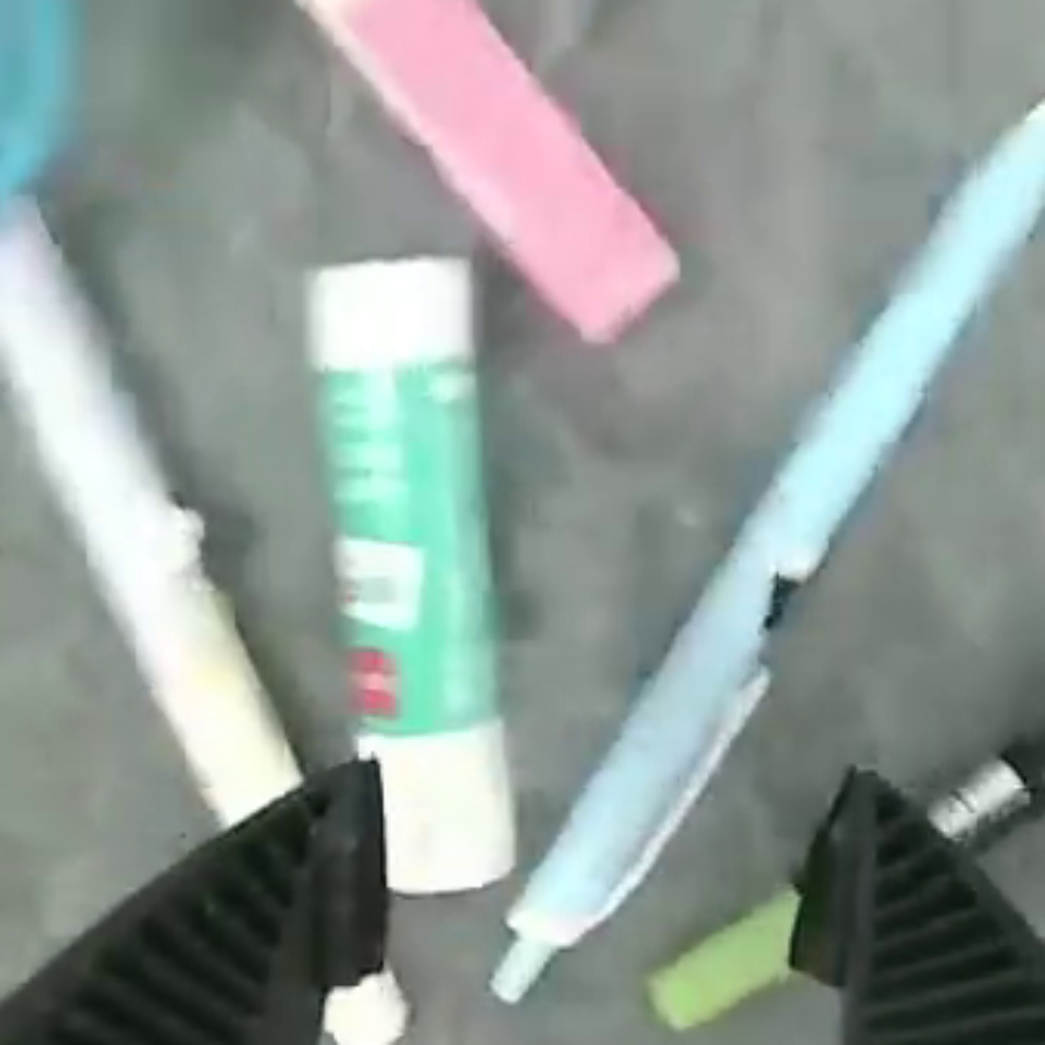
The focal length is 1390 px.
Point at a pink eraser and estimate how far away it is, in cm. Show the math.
Pixel: (480, 115)
Endpoints: (431, 153), (530, 73)
Apparent span = sqrt((530 - 431)**2 + (153 - 73)**2) = 127 px
Physical span ~ 1.7 cm
Distance from the camera = focal length * physical span / apparent span = 1390 * 1.7 / 127 = 18.6 cm
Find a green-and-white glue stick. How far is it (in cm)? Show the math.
Pixel: (409, 561)
Endpoints: (386, 256), (434, 895)
Apparent span = sqrt((434 - 386)**2 + (895 - 256)**2) = 641 px
Physical span ~ 8.4 cm
Distance from the camera = focal length * physical span / apparent span = 1390 * 8.4 / 641 = 18.2 cm
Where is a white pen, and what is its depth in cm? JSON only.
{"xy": [128, 511], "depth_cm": 18.7}
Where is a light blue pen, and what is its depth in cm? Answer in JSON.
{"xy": [793, 561], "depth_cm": 19.8}
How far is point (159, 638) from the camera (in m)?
0.189
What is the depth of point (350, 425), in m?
0.180
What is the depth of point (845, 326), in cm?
19.7
